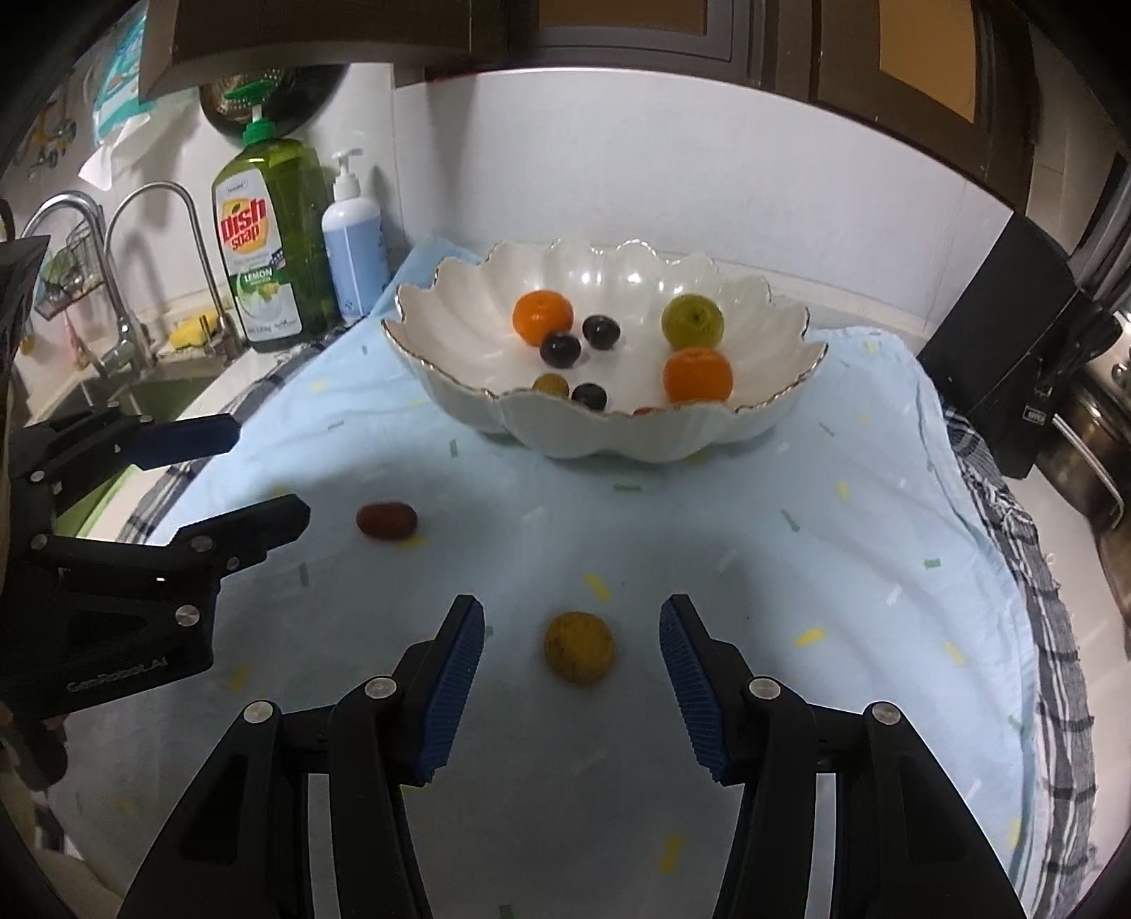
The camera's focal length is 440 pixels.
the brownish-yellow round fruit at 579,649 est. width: 2.6 cm
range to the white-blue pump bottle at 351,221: 30.7 cm
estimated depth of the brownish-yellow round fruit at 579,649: 14.8 cm
